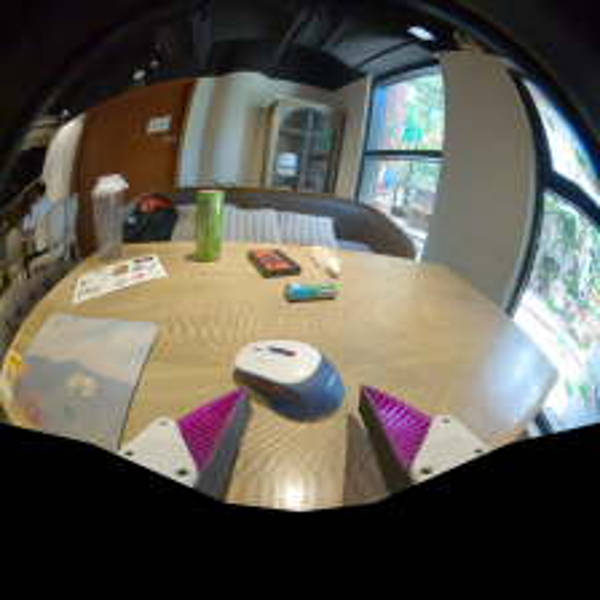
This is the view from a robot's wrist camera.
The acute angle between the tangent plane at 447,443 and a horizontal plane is 30 degrees.
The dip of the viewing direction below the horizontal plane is 29 degrees.
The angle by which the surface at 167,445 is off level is 28 degrees.
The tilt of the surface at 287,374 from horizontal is 15 degrees.
